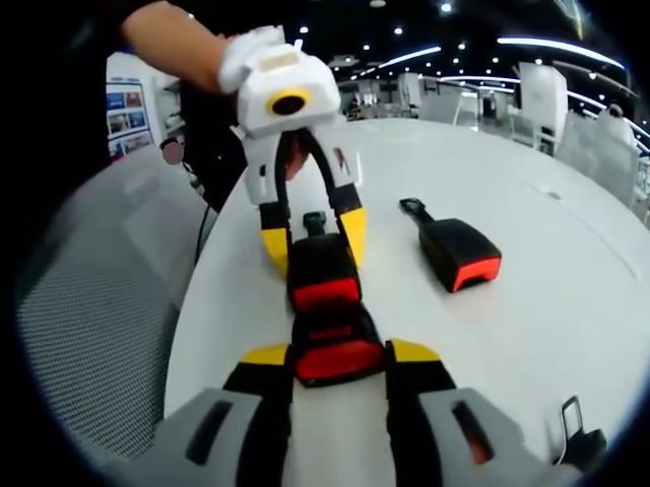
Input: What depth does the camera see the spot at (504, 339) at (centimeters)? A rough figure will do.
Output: 10 centimeters.
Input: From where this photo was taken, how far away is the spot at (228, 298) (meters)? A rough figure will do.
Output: 0.18 meters.
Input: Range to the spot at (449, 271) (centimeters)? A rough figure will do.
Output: 14 centimeters.
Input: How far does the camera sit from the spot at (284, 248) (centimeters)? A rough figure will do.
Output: 18 centimeters.
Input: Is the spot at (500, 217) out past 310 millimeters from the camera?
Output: No.
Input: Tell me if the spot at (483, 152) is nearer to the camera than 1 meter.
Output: Yes.
